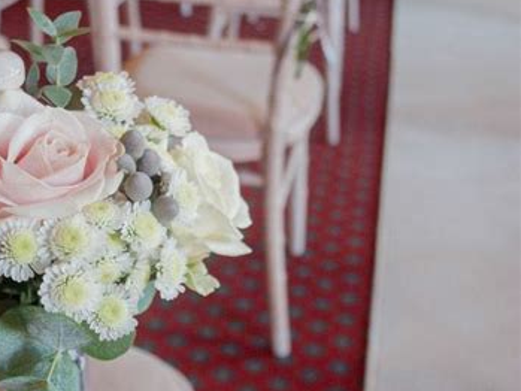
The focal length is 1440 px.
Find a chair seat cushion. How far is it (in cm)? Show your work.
Location: (227, 94)
Endpoints: (127, 64), (315, 120)
Span in pixels = √((315 - 127)² + (120 - 64)²) = 196 px
Real span ≈ 30.3 cm
Distance = focal length × real span / span in pixels = 1440 × 30.3 / 196 = 222.6 cm
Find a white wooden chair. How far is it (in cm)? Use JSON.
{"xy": [211, 61], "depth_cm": 230.1}
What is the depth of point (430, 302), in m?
2.40
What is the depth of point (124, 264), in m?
1.27
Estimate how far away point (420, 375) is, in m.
2.23
